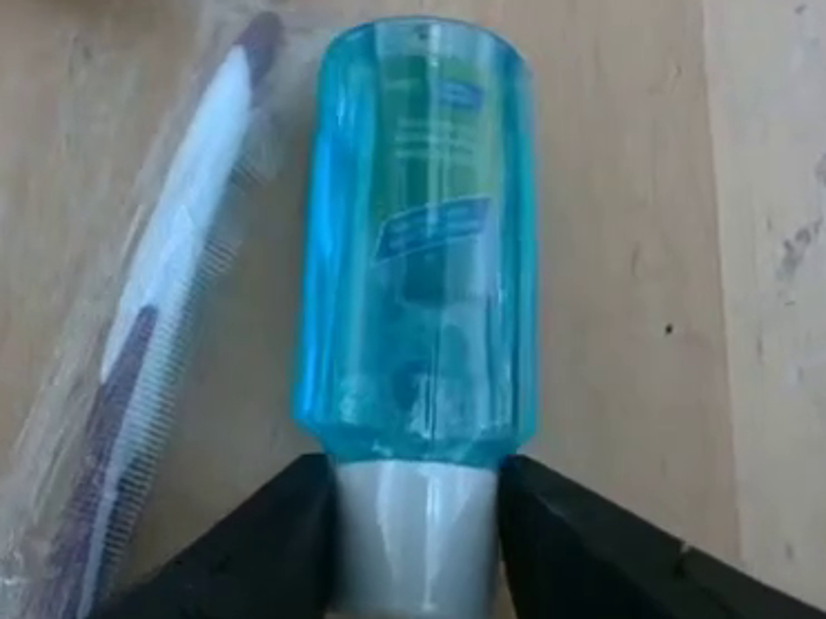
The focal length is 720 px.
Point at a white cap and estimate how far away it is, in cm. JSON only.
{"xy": [415, 577], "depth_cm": 8.8}
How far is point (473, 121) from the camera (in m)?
0.10
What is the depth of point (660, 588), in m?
0.07
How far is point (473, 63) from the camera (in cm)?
10.2
